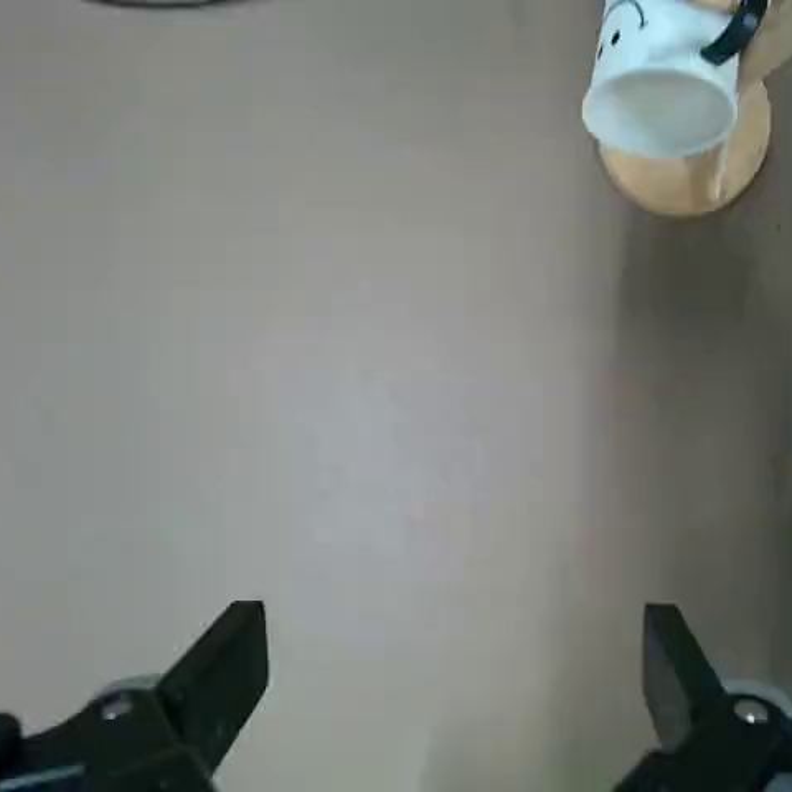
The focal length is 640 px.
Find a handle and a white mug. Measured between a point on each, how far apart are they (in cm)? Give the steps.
Handle: at (741, 28), depth: about 33.3 cm
White mug: at (660, 98), depth: about 36.6 cm
Gap across the image: about 4.0 cm
Depth gap = 36.6 - 33.3 = 3.3 cm
Distance = sqrt(gap across the image^2 + depth gap^2) = sqrt(4.0^2 + 3.3^2) = 5.2 cm
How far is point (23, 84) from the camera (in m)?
0.569
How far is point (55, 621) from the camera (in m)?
0.652
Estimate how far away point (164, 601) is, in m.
0.648
